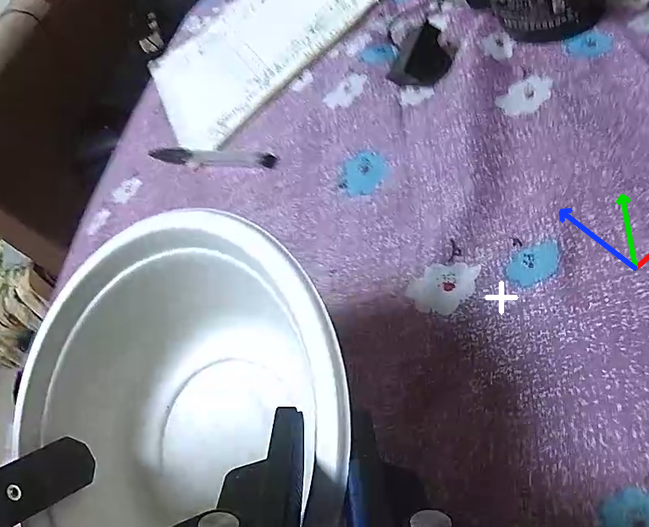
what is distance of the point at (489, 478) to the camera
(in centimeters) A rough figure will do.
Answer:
About 14 cm.
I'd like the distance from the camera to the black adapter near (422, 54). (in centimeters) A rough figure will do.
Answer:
About 24 cm.
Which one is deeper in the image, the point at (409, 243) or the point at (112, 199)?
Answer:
The point at (112, 199).
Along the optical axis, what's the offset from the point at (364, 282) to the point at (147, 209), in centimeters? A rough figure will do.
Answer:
About 13 cm.
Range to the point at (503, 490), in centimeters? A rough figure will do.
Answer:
About 14 cm.
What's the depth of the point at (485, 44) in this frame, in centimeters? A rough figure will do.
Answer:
About 23 cm.
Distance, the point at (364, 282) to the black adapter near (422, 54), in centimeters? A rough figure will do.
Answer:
About 12 cm.
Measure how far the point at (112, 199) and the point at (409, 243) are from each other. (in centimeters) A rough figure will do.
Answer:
About 27 cm.
